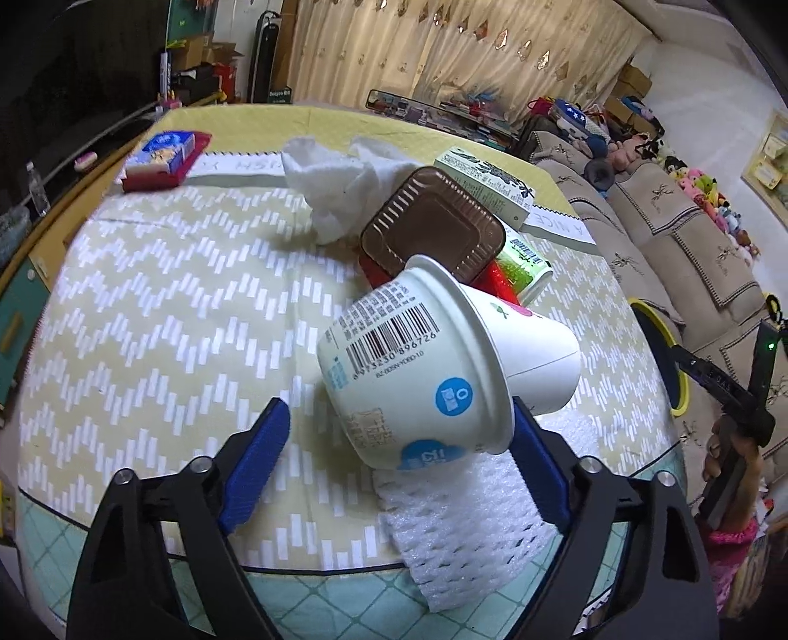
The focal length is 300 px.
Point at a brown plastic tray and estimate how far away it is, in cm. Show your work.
Location: (434, 232)
Opposite edges: (384, 203), (474, 280)
Span in pixels = √((474 - 384)² + (280 - 203)²) = 118 px
Physical span ≈ 6.1 cm
Distance = focal length · physical span / span in pixels = 300 · 6.1 / 118 = 15.5 cm
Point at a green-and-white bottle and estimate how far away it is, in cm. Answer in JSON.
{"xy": [522, 264], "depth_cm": 17.5}
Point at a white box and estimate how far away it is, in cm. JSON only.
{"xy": [488, 180], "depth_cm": 29.2}
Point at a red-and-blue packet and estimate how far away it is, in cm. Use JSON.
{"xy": [165, 158], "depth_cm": 18.8}
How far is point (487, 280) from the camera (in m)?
0.174
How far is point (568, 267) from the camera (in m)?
0.306
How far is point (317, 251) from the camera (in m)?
0.206
